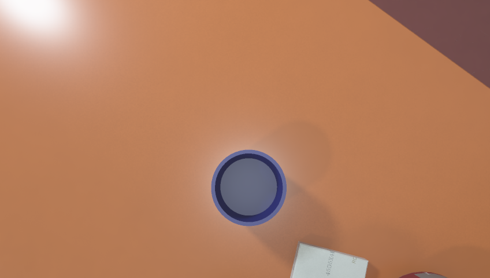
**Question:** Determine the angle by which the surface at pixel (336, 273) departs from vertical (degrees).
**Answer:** 90 degrees

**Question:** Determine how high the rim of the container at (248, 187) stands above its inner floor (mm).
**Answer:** 31 millimeters

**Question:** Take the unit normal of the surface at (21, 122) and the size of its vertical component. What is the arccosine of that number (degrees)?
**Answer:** 0 degrees

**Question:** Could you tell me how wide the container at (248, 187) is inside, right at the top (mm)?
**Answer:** 47 millimeters

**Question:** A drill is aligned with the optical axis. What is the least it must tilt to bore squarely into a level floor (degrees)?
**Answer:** 7 degrees

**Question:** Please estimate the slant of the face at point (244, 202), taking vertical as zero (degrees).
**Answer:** 90 degrees

